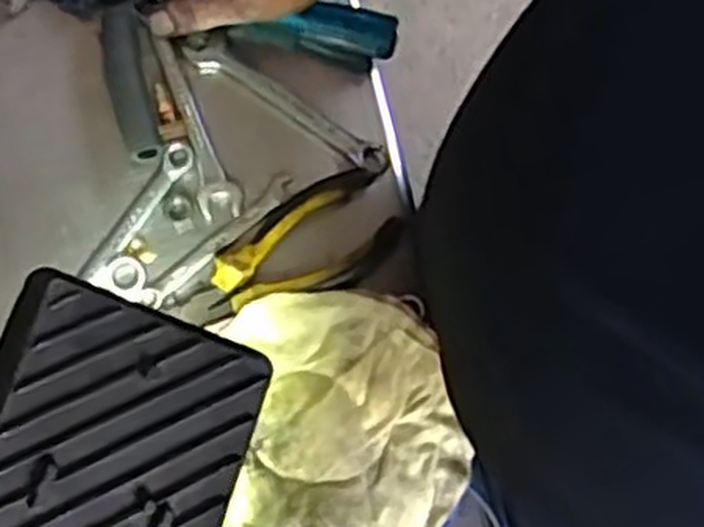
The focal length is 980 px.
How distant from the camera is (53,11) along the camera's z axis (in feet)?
1.90

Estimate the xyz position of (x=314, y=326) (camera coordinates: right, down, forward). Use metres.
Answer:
(-0.021, 0.035, 0.537)

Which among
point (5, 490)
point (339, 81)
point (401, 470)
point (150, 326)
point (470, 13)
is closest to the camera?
point (5, 490)

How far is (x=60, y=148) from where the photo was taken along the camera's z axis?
564mm

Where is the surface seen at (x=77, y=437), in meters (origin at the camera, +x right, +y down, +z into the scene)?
(-0.097, 0.061, 0.338)

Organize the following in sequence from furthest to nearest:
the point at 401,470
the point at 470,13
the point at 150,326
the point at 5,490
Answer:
the point at 470,13, the point at 401,470, the point at 150,326, the point at 5,490

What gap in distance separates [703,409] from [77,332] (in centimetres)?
20.6

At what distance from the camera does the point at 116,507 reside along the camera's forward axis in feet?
1.12

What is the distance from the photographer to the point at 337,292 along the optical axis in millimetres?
542

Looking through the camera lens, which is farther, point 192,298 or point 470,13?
point 470,13

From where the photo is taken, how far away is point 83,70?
0.57 m

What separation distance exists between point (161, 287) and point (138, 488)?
213 mm

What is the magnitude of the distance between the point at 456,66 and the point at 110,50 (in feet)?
3.42

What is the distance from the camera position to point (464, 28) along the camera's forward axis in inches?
61.13

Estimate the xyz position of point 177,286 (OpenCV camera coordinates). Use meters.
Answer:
(-0.099, 0.013, 0.548)

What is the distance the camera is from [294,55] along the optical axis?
60.5 cm

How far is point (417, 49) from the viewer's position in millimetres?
1544

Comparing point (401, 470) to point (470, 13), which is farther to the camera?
point (470, 13)

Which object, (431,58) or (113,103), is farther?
(431,58)

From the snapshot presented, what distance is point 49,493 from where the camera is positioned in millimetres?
330

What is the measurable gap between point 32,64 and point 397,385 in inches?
11.32

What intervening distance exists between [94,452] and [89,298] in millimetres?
55

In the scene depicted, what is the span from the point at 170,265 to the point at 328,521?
0.546ft
